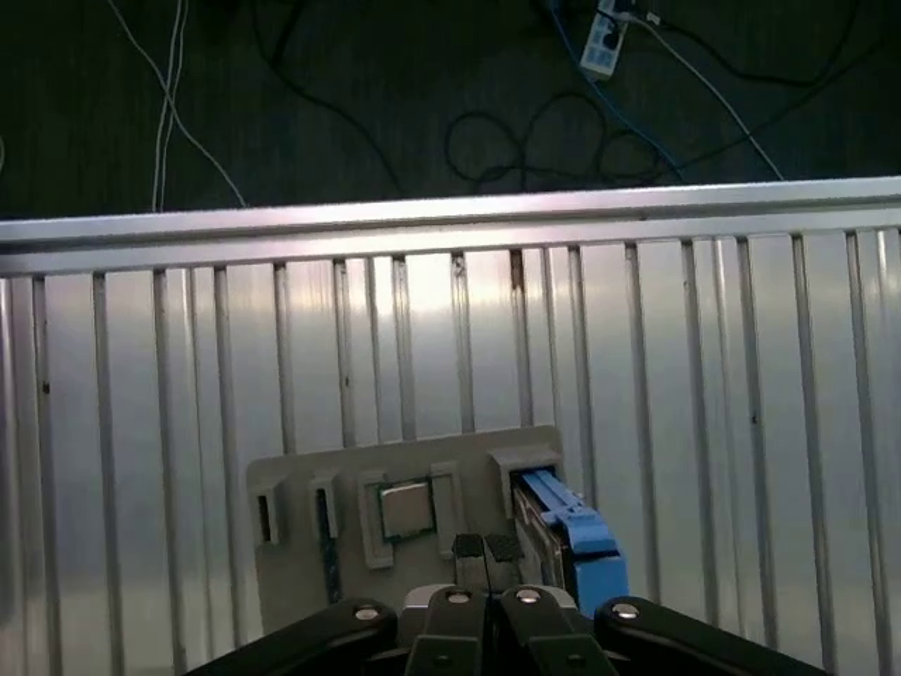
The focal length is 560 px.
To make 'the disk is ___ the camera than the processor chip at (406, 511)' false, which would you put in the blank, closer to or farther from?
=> farther from
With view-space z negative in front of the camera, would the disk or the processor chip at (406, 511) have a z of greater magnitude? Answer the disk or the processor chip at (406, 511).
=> the processor chip
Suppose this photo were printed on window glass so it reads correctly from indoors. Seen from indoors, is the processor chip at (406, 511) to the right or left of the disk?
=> left
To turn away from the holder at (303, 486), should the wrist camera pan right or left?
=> right
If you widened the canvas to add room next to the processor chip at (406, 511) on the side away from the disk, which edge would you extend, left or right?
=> left
